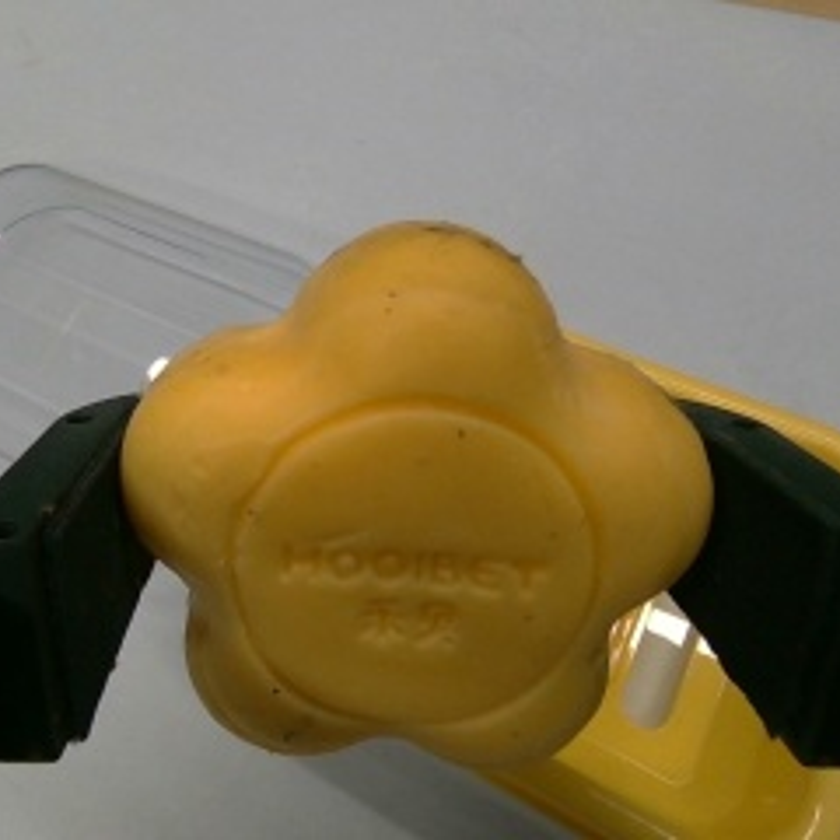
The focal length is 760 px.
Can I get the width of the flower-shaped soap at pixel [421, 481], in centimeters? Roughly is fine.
It measures about 5 cm.
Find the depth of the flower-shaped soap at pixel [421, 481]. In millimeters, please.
Maybe 66 mm.
